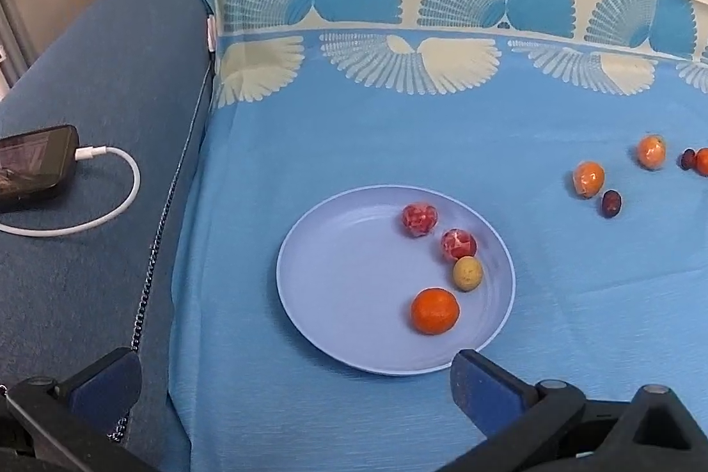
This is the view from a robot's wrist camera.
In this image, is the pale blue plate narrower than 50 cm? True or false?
true

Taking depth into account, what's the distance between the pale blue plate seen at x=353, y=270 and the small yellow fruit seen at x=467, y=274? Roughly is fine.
Roughly 10 cm in a straight line.

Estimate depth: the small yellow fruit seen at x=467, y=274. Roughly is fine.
Around 38 cm.

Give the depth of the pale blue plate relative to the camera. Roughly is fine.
Looks like 41 cm.

